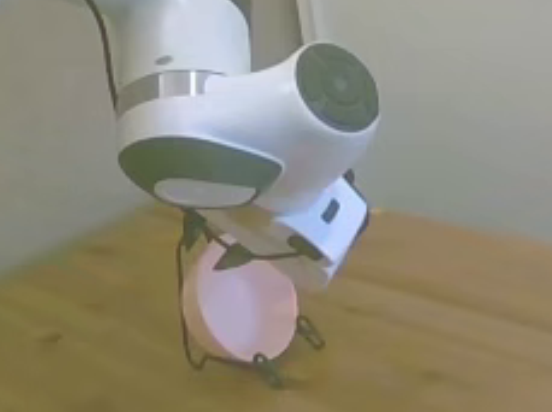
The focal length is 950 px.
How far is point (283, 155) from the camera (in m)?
0.649
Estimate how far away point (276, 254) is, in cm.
81.2
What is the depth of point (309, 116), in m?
0.627
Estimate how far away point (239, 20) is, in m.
0.690
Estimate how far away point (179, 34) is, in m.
0.653
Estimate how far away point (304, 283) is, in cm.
82.2
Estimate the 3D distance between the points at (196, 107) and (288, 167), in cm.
8.0
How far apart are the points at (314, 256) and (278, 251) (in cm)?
6.3
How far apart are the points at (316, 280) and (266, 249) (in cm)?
5.1
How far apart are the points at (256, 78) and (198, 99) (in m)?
0.041
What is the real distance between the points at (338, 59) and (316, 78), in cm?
2.8
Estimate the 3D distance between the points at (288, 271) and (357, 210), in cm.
9.4
